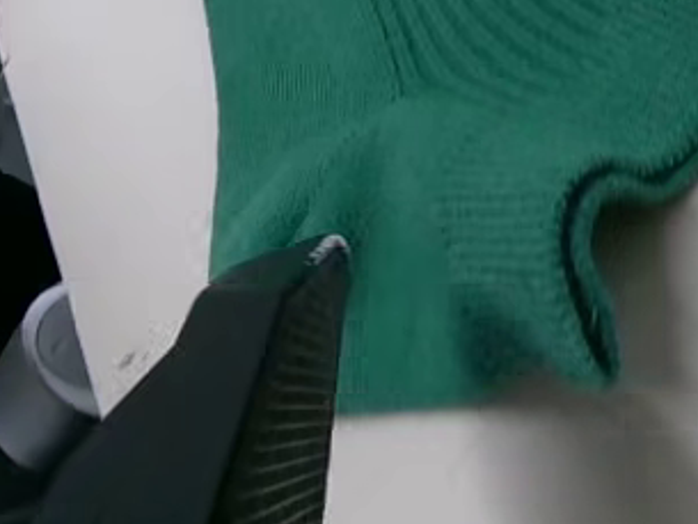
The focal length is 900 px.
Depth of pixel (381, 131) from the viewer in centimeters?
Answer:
15
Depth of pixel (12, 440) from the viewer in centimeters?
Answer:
36
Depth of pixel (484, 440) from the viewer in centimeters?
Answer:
12
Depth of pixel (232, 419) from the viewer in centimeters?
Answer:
7
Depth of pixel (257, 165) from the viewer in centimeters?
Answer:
16
